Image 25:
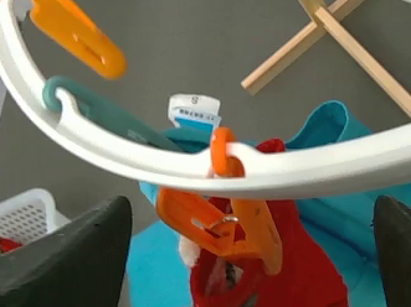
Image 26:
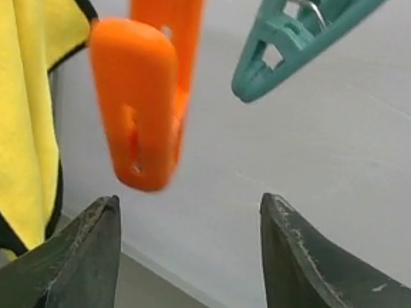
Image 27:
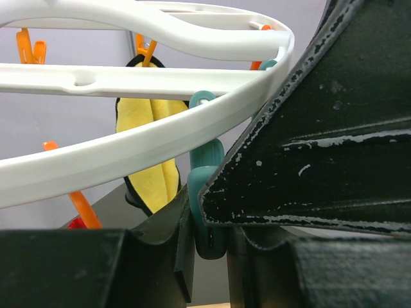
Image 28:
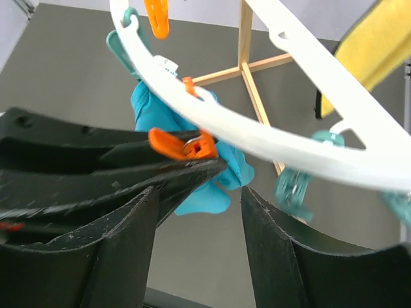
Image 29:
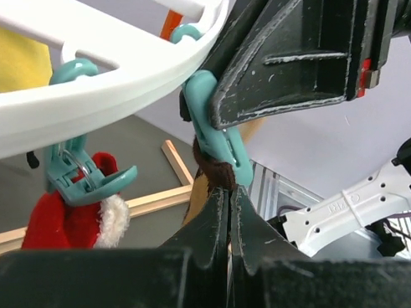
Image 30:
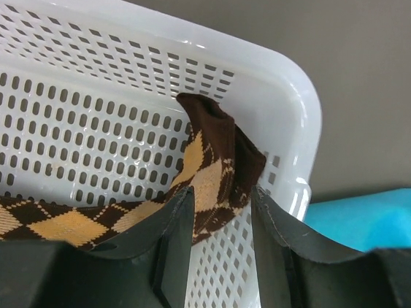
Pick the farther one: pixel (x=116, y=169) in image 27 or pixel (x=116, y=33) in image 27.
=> pixel (x=116, y=33) in image 27
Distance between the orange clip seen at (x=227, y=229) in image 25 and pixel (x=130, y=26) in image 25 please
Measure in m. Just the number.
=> 0.726
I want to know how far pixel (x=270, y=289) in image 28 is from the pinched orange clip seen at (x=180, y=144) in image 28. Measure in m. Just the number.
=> 0.097
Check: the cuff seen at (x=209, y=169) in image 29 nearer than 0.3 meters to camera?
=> yes
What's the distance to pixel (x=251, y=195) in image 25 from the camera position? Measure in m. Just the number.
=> 0.130
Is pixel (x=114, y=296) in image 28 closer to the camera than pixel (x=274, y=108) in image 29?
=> yes
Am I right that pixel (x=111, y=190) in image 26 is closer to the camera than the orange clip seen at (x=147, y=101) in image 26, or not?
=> no
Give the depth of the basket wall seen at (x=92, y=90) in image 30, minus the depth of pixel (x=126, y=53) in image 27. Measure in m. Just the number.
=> -0.438
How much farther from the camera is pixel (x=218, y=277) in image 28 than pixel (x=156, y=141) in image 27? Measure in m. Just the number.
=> 0.439
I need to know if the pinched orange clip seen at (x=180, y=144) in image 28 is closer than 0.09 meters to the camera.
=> no
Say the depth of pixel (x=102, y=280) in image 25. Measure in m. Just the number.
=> 0.125
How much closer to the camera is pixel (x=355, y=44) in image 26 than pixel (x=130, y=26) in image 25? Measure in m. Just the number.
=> 0.335
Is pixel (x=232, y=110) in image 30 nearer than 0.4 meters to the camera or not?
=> yes
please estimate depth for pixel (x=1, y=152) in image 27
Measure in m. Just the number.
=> 0.489
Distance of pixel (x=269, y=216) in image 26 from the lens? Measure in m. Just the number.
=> 0.132
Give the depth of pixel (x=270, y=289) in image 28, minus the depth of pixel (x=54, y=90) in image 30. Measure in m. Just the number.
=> -0.149
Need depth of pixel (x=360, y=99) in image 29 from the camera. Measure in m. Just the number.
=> 0.673
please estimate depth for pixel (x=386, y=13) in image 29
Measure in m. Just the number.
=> 0.150
